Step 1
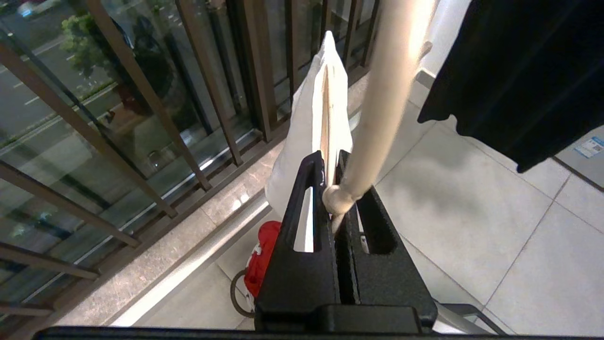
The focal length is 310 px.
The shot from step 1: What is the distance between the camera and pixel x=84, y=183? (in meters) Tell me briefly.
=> About 0.688 metres from the camera.
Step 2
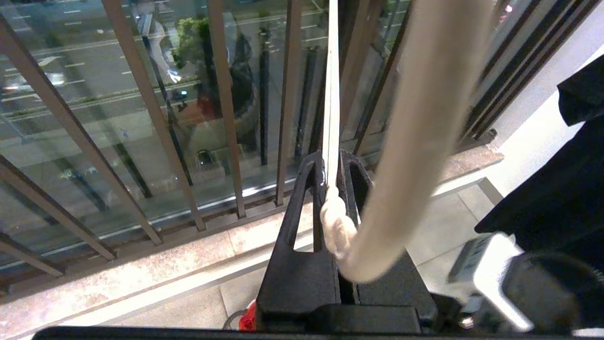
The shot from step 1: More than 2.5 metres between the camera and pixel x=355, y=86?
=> no
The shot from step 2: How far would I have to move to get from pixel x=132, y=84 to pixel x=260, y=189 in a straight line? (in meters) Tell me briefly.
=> Approximately 0.569 metres.
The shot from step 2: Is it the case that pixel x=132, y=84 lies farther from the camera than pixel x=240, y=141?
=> no
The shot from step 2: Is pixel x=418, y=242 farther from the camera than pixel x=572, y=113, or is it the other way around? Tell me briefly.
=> Pixel x=418, y=242 is more distant.
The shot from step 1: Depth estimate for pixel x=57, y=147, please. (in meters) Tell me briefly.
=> I'd estimate 0.584 metres.
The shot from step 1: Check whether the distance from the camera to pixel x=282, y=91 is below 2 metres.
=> yes
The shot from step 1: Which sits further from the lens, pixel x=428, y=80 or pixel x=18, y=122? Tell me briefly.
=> The farther one is pixel x=428, y=80.
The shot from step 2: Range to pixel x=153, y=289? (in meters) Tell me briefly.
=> It's about 1.049 metres away.
